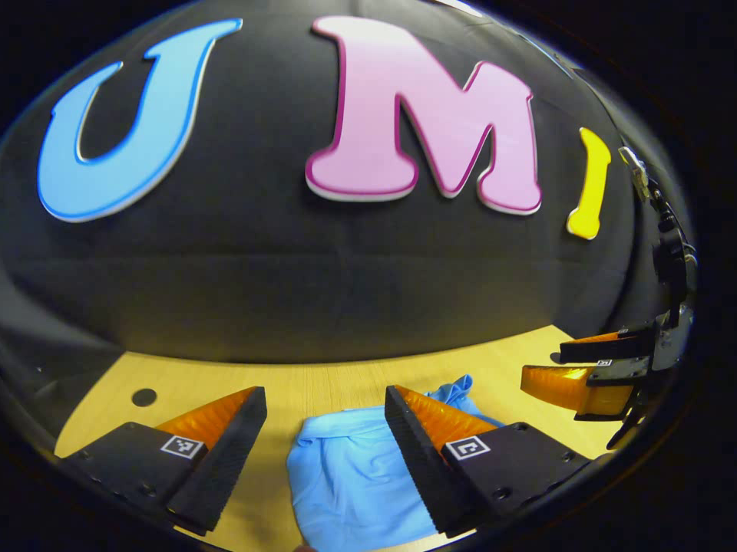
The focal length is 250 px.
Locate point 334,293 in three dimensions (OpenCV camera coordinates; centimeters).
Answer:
(-4.1, 2.4, 29.6)

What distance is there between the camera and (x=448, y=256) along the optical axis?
30.7 cm

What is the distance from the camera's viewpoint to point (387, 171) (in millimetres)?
226

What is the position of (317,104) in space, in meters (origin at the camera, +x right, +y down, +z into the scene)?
(-0.039, -0.190, 0.179)

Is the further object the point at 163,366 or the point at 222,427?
the point at 163,366

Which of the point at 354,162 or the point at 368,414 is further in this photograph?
the point at 368,414

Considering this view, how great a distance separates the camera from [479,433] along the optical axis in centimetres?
7.5

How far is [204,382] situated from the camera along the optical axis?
295 millimetres

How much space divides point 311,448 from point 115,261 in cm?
37.6

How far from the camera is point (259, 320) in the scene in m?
0.299

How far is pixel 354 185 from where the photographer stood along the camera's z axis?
0.739 ft

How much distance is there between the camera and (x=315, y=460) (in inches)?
8.38

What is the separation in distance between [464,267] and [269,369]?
354 millimetres

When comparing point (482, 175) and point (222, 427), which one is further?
point (482, 175)

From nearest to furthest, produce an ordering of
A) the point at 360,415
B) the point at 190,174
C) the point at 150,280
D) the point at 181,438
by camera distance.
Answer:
1. the point at 181,438
2. the point at 190,174
3. the point at 150,280
4. the point at 360,415

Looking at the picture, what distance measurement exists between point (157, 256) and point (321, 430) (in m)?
0.319

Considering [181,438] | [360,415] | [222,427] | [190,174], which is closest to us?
[181,438]

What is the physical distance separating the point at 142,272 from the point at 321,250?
23.6 cm

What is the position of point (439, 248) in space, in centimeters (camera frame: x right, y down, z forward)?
(9.0, -3.8, 29.8)

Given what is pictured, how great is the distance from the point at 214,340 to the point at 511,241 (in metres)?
0.479

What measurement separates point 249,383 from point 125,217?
32.8 centimetres

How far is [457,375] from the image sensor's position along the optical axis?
0.378 m

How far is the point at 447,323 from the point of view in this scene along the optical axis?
38.6 centimetres
